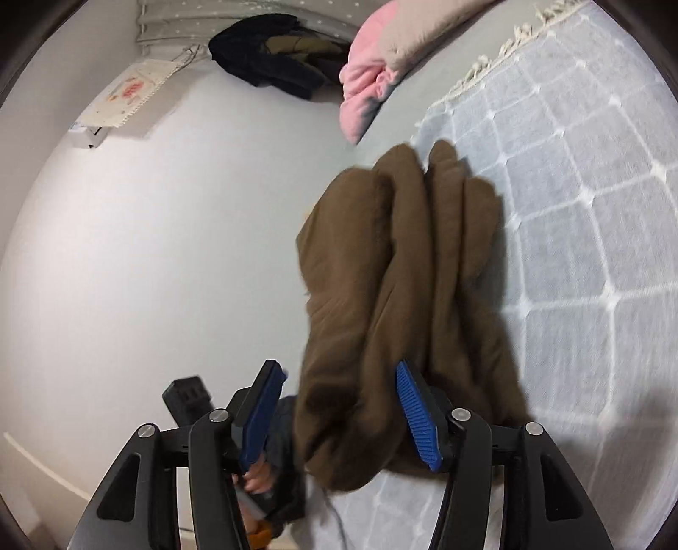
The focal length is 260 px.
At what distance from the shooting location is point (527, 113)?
139 mm

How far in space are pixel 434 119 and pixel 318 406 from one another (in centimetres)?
39.1

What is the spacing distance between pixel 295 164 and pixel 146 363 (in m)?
1.178

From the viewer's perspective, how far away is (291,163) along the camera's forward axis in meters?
1.183

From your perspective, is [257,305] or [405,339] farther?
[257,305]

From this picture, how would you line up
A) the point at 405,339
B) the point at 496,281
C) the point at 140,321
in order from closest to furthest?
1. the point at 405,339
2. the point at 496,281
3. the point at 140,321

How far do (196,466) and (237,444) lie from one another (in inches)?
0.66

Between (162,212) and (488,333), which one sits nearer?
(488,333)

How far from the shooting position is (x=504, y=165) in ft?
0.586

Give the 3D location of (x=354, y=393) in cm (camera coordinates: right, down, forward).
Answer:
(0.7, 5.1, 12.9)

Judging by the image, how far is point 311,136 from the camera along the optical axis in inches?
47.63

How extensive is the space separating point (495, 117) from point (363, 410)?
0.278 meters

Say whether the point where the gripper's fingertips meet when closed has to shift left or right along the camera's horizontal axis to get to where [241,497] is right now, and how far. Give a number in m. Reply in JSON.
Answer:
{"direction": "left", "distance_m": 0.087}

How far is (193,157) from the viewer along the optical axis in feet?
3.548

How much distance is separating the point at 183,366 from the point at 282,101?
1.495m

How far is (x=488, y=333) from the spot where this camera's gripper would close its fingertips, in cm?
9.8

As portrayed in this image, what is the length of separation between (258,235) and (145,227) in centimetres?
58.6

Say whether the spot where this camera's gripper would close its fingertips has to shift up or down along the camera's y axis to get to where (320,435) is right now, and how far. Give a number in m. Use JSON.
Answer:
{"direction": "down", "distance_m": 0.038}

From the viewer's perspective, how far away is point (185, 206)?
3.421ft

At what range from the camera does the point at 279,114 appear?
1187mm

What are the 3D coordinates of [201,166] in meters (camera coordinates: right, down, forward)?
(-0.712, -0.665, 1.086)

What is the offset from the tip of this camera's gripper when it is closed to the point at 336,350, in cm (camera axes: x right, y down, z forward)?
(-0.3, -0.8, 0.7)

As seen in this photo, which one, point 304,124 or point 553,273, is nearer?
point 553,273

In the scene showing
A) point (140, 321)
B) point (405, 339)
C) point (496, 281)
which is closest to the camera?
point (405, 339)

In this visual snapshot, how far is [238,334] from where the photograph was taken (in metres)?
1.046

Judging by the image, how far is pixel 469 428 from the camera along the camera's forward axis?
6.6 centimetres

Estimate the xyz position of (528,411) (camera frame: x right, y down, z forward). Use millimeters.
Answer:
(132, 81, 135)
